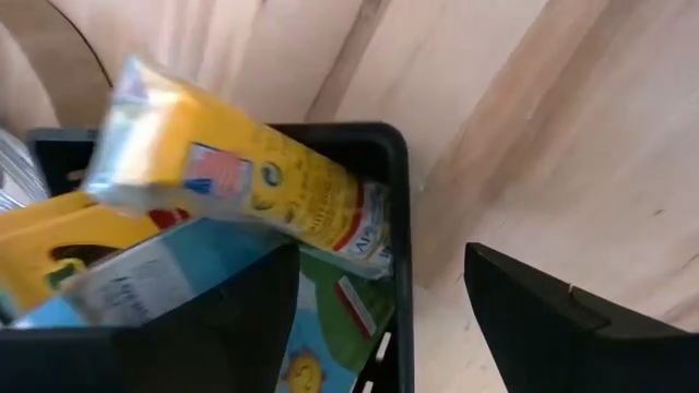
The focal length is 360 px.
How should the TCP move vertically in its camera image, up or down, to point straight at the black box at (x=399, y=207)?

Camera frame says up.

Gripper needs to go left or right to reach the yellow crayon box at (x=240, y=174)?

Going by the photo, left.

Identify whether the end effector should move up or down in the wrist image to point at the yellow crayon box at (x=240, y=174).

Move the hand up.

